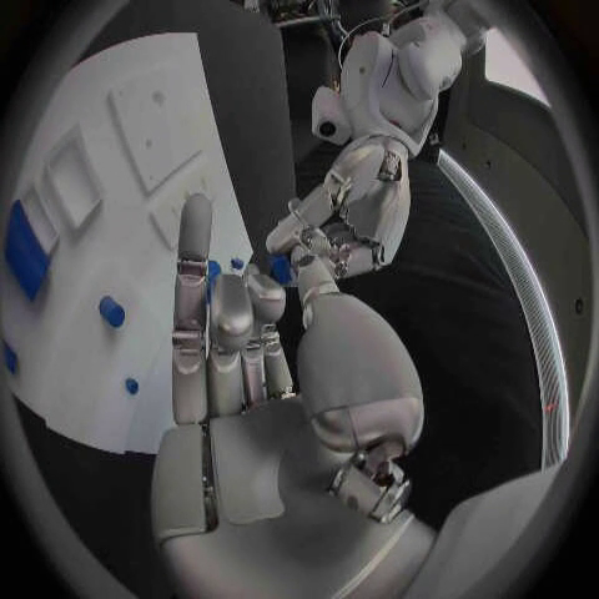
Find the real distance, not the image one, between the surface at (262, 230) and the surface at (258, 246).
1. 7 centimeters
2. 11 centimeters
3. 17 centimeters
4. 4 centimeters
4
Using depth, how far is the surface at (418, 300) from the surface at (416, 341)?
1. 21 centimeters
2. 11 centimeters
1
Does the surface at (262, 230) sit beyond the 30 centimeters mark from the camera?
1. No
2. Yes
2
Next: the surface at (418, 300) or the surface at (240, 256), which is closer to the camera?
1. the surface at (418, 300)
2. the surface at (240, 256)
2
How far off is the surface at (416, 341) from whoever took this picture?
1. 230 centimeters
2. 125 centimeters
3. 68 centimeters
3
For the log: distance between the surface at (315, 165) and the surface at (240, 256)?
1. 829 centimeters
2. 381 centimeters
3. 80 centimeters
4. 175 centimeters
4
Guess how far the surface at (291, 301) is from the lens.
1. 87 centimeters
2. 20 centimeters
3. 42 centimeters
1
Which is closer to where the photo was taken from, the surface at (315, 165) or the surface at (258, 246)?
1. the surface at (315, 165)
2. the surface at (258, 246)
2
